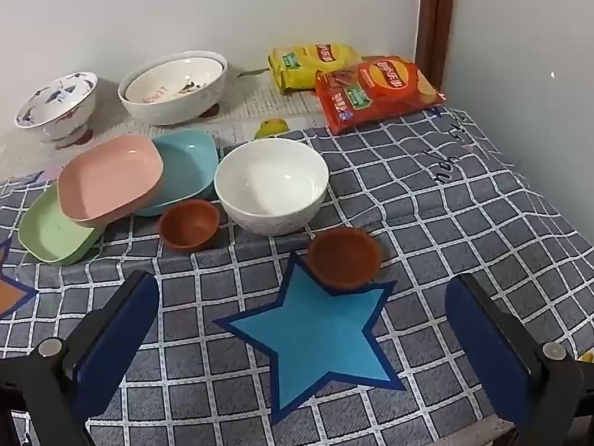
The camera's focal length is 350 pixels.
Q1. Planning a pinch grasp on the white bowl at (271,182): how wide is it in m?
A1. Roughly 0.120 m.

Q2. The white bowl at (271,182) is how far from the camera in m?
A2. 0.418 m or so.

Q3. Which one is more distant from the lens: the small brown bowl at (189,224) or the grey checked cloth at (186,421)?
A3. the small brown bowl

